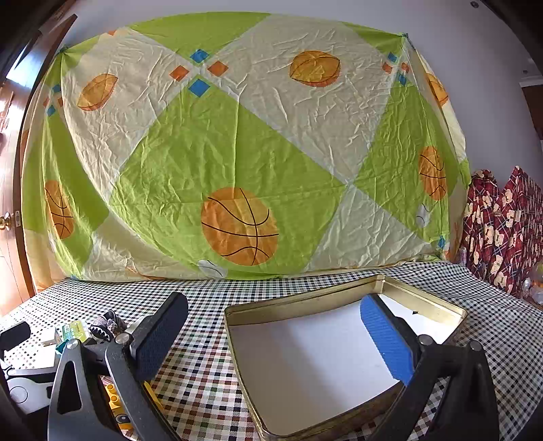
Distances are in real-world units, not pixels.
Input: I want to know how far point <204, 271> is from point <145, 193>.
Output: 215 millimetres
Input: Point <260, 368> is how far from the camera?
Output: 204 millimetres
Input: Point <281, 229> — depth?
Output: 428 millimetres
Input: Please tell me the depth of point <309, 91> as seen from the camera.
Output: 389 millimetres
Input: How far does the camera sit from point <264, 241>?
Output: 426 millimetres
